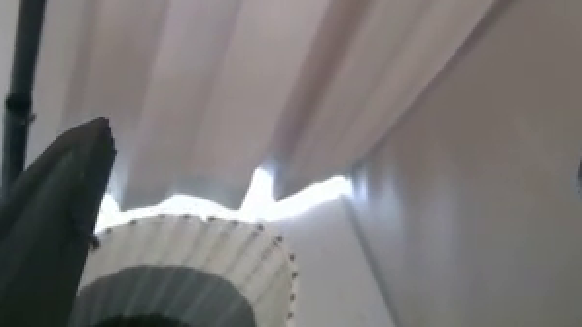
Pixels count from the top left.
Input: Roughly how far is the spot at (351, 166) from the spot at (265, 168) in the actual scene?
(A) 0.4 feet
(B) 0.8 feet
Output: B
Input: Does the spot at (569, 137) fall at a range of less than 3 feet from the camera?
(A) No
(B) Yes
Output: A
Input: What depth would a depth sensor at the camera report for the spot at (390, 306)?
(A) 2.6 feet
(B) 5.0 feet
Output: B
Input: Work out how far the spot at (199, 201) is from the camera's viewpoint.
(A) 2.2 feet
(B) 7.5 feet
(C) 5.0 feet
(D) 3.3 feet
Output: C
